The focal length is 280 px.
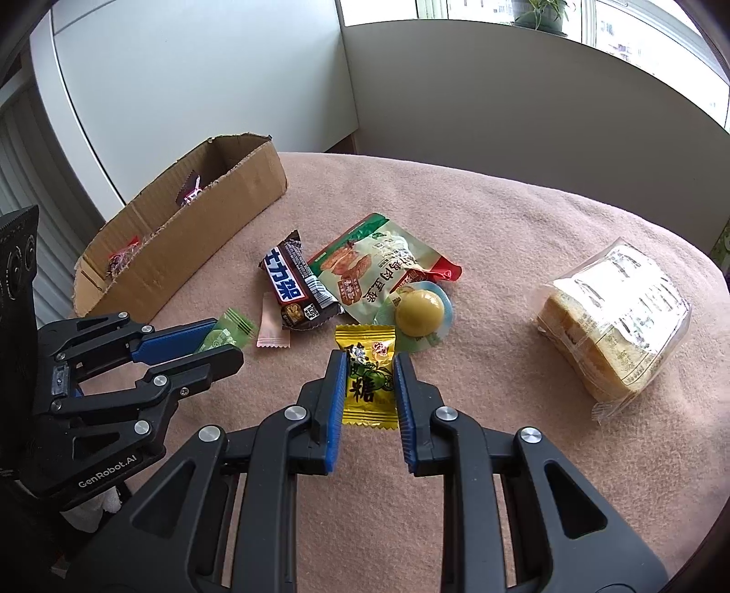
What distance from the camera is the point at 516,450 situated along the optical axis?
2.41 inches

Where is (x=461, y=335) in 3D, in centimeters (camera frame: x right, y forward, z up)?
(5.7, 16.0, -2.9)

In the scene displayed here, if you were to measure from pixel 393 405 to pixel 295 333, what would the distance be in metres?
0.092

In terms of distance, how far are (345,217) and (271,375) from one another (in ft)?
0.480

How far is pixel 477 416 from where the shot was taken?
0.131 meters

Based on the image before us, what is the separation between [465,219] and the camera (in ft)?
0.720

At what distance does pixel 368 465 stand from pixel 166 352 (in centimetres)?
12.7

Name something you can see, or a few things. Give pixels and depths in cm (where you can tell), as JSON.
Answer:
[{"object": "yellow candy sachet", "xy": [367, 381], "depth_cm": 11.7}, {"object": "clear-wrapped bread pack", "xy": [615, 319]}, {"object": "small pink sachet", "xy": [271, 329], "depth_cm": 18.0}, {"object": "chocolate bar", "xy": [299, 287], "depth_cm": 18.2}, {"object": "green candy sachet", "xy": [226, 335], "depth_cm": 14.2}]

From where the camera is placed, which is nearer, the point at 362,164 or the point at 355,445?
the point at 355,445

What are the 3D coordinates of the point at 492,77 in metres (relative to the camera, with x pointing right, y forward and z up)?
(0.271, 0.435, 0.453)

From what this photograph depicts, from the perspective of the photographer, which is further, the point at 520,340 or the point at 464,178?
the point at 464,178

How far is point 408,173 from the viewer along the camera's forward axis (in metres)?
0.271

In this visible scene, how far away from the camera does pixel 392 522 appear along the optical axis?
10.3 centimetres

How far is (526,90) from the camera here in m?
0.413

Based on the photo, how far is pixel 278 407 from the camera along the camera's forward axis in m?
0.151

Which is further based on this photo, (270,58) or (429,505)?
(270,58)

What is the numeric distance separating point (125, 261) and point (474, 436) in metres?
0.354

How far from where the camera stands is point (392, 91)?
0.582m
